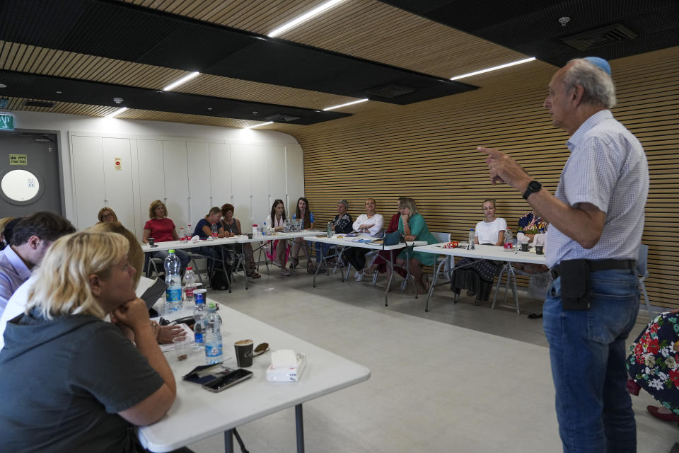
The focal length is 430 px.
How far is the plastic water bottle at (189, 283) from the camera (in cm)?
303.5
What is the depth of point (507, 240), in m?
5.16
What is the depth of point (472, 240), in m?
5.44
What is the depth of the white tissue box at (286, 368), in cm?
164.5
